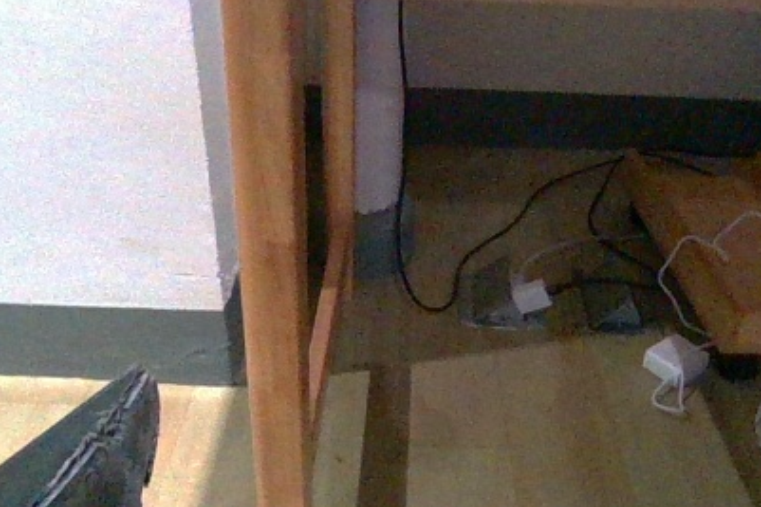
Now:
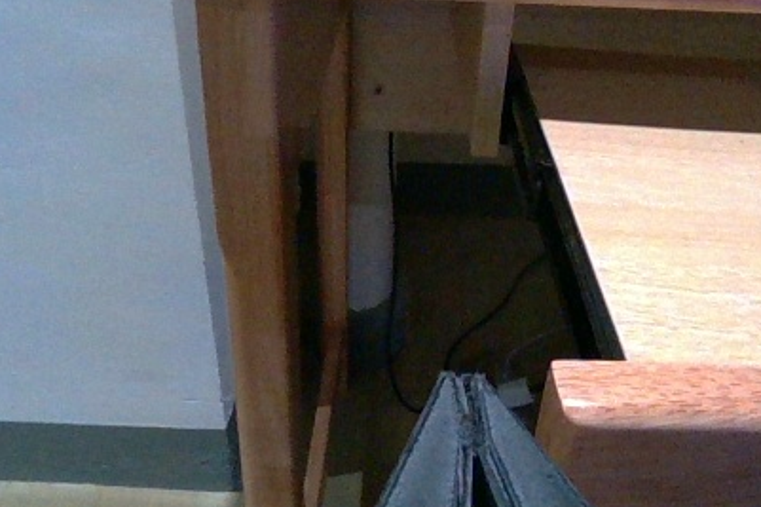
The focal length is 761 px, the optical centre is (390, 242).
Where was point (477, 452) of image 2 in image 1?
on the gripper
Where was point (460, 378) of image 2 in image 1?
on the gripper
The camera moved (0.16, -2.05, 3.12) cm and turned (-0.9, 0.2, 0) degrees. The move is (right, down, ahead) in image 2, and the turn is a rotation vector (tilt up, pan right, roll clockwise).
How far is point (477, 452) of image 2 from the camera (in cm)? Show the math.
Same point in image 1: it moves with the camera, so can't triangulate
Estimated depth ~ 8.3 cm
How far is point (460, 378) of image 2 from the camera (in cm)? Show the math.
Same point in image 1: it moves with the camera, so can't triangulate
Estimated depth ~ 9.7 cm
